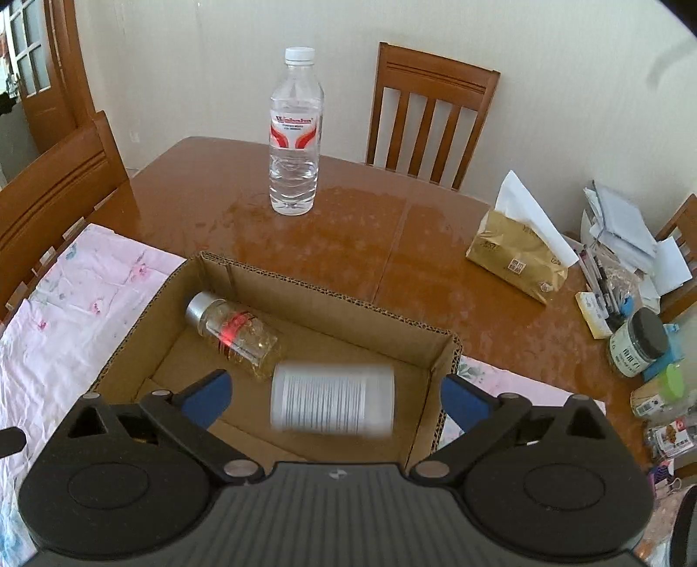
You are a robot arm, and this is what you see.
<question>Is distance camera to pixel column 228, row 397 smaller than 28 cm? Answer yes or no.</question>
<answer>Yes.</answer>
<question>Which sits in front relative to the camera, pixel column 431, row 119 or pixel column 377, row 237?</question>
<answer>Pixel column 377, row 237.</answer>
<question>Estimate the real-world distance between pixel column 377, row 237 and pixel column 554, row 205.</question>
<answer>102.5 cm.</answer>
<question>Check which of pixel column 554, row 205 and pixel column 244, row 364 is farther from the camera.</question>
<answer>Pixel column 554, row 205.</answer>
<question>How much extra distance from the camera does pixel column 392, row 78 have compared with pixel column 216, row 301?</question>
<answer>57.0 cm.</answer>
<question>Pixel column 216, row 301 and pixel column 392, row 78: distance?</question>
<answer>94.2 cm.</answer>
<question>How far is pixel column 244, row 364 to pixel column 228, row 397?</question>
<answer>14.1 cm.</answer>
